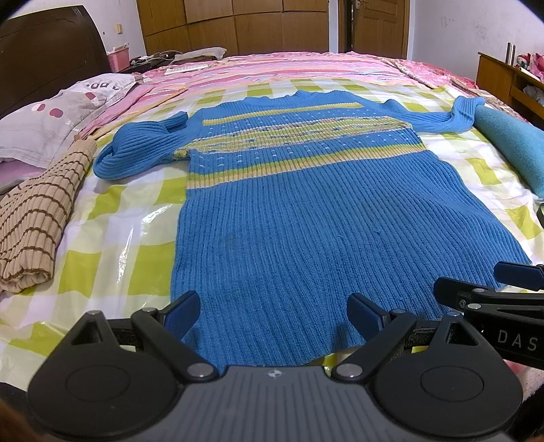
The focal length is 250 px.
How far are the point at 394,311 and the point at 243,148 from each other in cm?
27.6

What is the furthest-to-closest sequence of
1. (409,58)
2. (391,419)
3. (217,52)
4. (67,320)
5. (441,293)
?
1. (409,58)
2. (217,52)
3. (67,320)
4. (441,293)
5. (391,419)

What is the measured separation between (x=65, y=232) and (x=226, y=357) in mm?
275

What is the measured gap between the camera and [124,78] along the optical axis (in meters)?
0.642

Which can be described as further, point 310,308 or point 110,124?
point 110,124

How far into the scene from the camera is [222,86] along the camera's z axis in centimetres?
60.4

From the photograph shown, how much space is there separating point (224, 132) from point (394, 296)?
306mm

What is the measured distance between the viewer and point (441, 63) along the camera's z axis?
174.6 centimetres

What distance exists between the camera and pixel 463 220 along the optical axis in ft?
0.678

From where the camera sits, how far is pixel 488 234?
7.55 inches

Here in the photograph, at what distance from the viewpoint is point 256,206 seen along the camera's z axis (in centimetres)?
24.1

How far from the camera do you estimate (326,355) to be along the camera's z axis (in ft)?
0.485

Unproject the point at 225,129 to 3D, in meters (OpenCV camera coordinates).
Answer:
(-0.072, -0.159, 0.350)

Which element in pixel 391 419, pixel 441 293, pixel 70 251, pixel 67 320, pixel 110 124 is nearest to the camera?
pixel 391 419

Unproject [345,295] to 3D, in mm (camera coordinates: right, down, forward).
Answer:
(51, 43, 173)

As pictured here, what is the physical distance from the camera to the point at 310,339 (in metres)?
0.155

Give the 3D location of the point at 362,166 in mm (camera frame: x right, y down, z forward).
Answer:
(102, -81, 273)

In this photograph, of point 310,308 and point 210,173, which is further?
point 210,173

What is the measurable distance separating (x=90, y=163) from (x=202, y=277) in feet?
1.116

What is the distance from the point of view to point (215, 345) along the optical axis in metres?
0.155

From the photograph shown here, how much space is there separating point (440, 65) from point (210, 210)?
9.723 feet

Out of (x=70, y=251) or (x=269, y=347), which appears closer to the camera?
(x=269, y=347)

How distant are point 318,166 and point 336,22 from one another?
8.666ft
